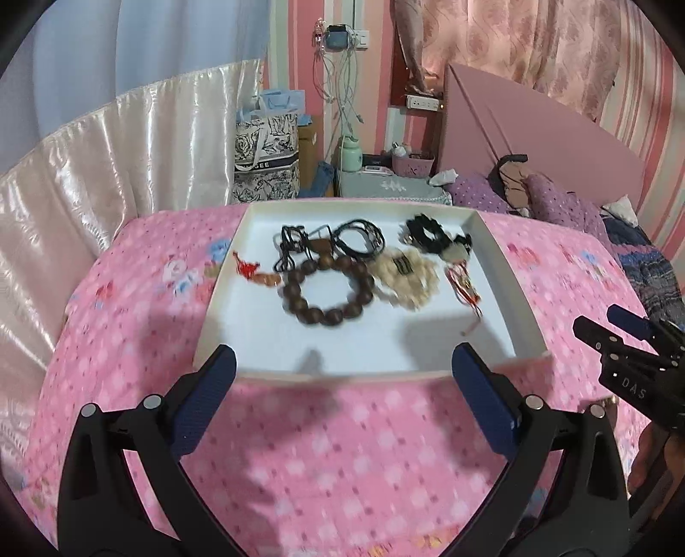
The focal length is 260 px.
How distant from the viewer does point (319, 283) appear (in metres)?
0.295

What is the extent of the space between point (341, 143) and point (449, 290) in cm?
107.9

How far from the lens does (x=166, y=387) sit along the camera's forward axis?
19.3cm

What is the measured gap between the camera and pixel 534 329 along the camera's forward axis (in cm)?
22.3

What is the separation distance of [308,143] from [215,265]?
2.557 feet

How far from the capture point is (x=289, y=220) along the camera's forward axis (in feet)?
1.196

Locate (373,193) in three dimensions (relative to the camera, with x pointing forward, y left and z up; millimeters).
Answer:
(1033, -128, 323)

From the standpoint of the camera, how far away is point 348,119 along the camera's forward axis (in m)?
1.061

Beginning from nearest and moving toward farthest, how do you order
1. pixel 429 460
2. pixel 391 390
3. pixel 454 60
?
pixel 429 460 < pixel 391 390 < pixel 454 60

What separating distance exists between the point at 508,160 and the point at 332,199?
1.135 metres

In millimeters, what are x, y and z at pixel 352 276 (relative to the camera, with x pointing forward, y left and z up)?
(303, -11, -4)

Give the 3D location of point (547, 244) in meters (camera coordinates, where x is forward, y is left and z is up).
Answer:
(0.351, -0.351, 0.049)

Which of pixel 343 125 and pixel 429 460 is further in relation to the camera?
pixel 343 125

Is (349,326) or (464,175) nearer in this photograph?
(349,326)

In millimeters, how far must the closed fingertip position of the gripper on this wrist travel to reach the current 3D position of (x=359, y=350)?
119

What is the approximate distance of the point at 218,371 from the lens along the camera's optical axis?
3.58 inches

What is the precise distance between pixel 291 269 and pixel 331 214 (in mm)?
105

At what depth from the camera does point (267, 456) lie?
0.171 meters

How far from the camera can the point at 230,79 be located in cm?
48.4

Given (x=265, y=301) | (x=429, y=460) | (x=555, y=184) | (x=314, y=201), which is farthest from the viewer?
(x=555, y=184)

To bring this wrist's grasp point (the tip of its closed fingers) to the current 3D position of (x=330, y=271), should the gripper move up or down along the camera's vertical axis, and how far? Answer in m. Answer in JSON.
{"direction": "up", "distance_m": 0.037}

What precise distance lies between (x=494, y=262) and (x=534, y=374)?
154 millimetres

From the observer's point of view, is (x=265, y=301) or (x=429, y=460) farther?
(x=265, y=301)

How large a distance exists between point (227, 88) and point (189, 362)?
0.627m

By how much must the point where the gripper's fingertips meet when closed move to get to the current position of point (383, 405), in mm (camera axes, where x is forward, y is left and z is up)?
(75, -36, -79)

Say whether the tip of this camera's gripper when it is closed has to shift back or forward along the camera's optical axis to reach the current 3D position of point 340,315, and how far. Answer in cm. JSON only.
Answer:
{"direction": "forward", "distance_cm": 12.0}

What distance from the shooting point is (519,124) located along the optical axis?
918mm
